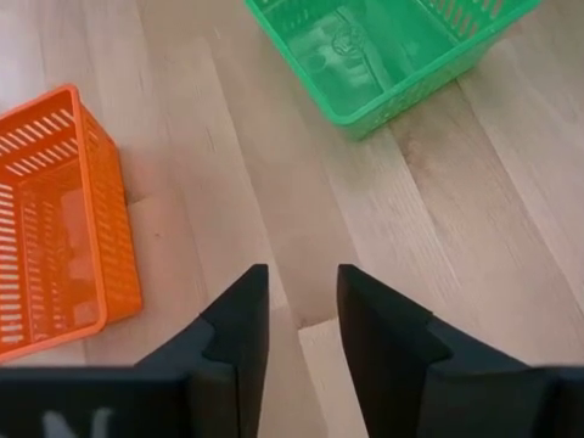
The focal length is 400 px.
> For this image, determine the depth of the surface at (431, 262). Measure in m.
Around 0.220 meters.
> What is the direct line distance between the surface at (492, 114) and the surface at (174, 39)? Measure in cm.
Around 22.7 centimeters.
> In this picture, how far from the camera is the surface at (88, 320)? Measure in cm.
Around 25.3 centimeters.
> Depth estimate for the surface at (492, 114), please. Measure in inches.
Around 9.2 inches.
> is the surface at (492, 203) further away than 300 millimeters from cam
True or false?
False.
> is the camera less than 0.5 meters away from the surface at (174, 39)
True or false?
True.
